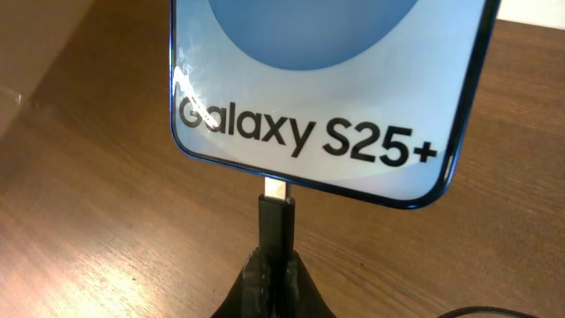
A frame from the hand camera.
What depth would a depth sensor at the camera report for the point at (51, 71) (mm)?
651
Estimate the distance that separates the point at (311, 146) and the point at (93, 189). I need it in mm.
566
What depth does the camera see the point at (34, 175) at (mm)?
565
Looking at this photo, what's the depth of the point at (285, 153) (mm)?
69
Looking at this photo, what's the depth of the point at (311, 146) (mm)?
66
